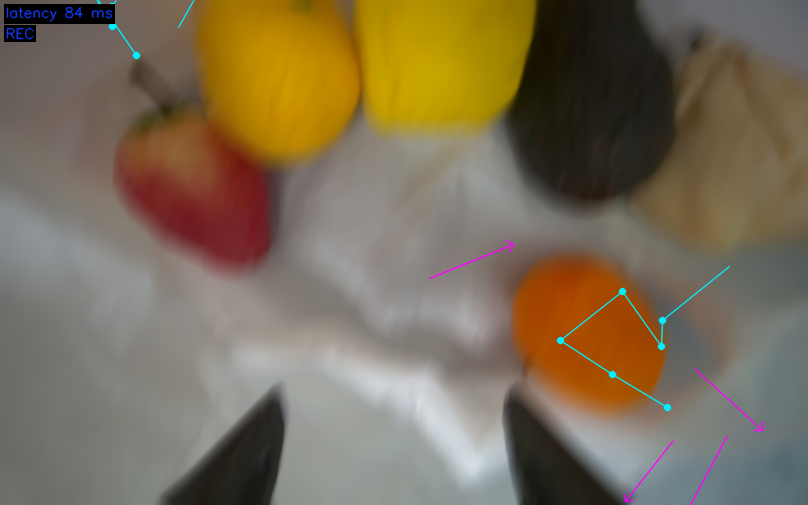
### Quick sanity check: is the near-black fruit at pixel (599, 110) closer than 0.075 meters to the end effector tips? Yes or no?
No.

